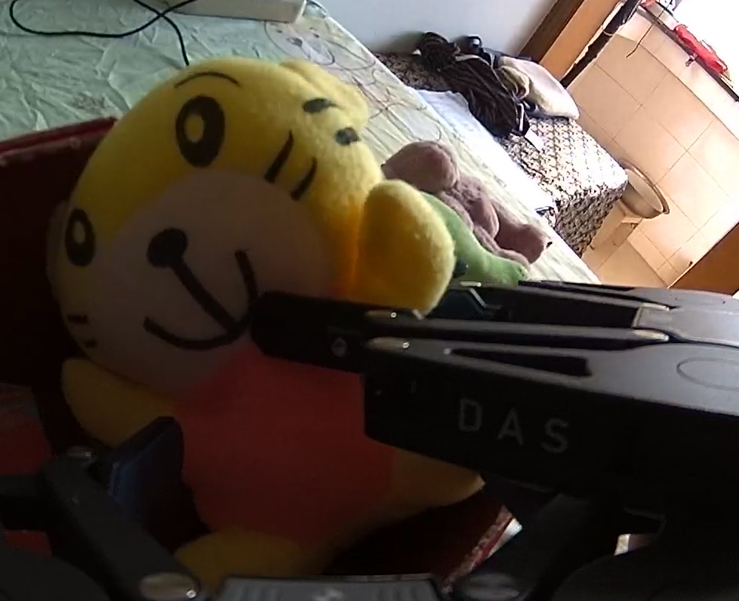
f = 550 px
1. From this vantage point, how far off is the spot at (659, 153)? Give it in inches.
95.2 in
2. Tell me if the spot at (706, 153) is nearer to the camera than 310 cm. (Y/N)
Y
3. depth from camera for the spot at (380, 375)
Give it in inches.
4.1 in
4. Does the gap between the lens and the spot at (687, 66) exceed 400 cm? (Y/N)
N
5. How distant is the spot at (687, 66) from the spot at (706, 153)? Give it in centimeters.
43.7 cm
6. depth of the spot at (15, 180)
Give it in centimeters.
15.3 cm
